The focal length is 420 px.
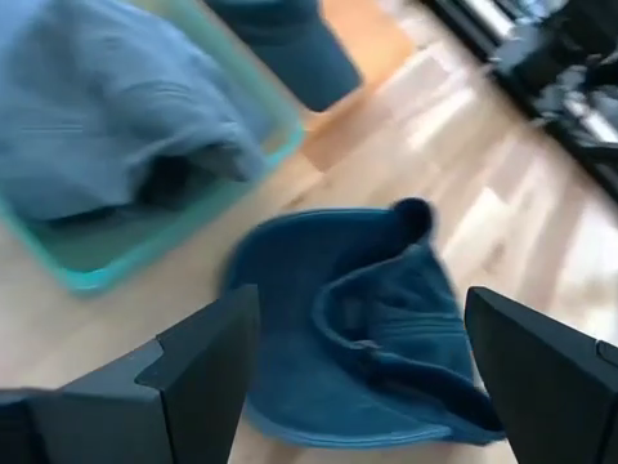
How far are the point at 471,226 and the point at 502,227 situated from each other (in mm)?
49

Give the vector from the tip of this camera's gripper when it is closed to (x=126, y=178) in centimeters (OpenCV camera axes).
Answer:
(-10.3, -4.6, 9.6)

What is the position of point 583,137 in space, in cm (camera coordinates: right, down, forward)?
(40.5, -14.0, 59.0)

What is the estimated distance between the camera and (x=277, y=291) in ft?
0.995

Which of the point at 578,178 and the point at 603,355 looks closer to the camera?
the point at 603,355

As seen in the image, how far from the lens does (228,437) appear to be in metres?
0.086

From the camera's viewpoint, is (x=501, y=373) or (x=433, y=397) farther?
(x=433, y=397)

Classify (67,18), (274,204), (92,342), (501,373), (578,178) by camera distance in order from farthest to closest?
(578,178)
(274,204)
(92,342)
(67,18)
(501,373)

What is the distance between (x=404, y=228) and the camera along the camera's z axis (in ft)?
1.096

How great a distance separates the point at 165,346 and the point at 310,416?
201 mm

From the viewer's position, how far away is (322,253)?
31.6 centimetres

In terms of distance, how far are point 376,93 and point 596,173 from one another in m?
0.379

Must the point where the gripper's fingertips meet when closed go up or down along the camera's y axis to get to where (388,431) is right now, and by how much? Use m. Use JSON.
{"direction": "down", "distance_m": 0.100}

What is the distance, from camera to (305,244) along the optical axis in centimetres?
31.1

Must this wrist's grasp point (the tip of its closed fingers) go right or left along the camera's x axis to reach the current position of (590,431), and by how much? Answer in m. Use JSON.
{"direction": "right", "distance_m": 0.027}

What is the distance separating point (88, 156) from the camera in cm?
22.5

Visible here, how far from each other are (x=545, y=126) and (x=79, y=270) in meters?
0.620

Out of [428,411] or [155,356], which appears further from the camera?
[428,411]

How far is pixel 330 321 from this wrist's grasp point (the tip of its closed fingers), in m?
0.194

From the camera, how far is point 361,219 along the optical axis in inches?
12.65

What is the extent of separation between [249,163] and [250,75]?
0.115 meters

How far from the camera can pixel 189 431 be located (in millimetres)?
66

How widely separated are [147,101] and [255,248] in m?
0.134

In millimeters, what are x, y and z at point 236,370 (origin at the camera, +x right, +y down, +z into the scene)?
(-15, 29, 87)

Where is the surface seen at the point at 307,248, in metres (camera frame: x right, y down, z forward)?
(-0.001, 0.012, 0.312)

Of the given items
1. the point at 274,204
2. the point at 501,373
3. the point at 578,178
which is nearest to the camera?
the point at 501,373

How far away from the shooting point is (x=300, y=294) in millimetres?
308
